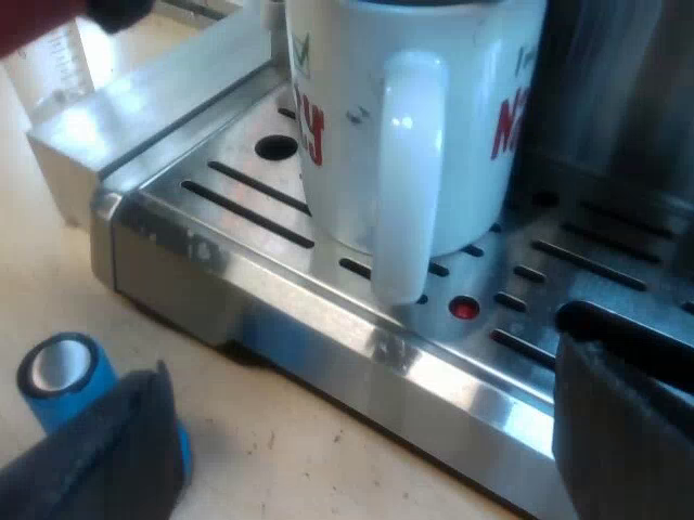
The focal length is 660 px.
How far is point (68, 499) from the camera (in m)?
0.07
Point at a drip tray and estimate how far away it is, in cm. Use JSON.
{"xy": [325, 325], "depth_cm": 22.5}
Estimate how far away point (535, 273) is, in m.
0.24
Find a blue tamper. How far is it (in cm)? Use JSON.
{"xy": [65, 379], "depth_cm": 18.8}
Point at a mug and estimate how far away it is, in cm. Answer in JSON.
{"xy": [412, 119], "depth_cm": 16.2}
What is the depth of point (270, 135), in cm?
29.8
